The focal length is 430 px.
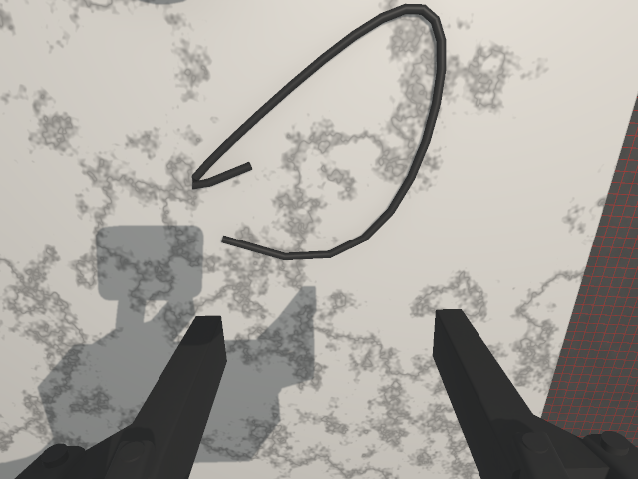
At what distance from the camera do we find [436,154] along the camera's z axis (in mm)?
266

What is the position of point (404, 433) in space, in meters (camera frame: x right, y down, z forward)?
(0.067, 0.152, 0.341)

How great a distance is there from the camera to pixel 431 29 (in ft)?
0.793

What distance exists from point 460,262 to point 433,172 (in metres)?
0.066

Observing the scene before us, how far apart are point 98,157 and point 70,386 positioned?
177 millimetres

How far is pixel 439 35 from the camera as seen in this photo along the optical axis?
238mm

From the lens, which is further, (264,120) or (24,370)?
(24,370)

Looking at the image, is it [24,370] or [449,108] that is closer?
[449,108]

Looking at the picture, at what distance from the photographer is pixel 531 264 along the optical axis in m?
0.292

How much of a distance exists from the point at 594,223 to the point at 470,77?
0.127 metres

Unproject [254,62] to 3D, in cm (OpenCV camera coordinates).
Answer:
(-3.7, -10.1, 24.7)

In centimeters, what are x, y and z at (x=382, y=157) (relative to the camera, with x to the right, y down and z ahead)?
(3.9, -5.0, 26.6)

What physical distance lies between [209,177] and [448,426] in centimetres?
25.9

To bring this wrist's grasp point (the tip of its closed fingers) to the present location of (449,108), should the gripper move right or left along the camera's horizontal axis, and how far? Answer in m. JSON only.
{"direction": "right", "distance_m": 0.074}

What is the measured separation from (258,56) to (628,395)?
1490 mm

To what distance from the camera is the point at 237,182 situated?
0.271 m

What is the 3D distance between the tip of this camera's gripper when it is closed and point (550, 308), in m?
0.229

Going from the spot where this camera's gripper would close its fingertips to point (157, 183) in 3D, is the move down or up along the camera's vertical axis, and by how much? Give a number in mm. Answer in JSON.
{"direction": "up", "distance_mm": 66}

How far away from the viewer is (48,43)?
243 millimetres

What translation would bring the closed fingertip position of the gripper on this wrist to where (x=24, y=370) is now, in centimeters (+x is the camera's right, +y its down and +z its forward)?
(-21.9, 6.5, 17.9)

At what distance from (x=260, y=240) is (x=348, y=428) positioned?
16.8 cm

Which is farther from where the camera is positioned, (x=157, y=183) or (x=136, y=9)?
(x=157, y=183)

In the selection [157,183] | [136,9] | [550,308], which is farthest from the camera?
[550,308]

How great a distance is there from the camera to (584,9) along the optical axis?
0.783 feet

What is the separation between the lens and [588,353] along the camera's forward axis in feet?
3.982

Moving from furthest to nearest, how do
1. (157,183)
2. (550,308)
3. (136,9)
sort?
(550,308) → (157,183) → (136,9)

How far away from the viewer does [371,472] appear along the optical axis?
35.5 centimetres
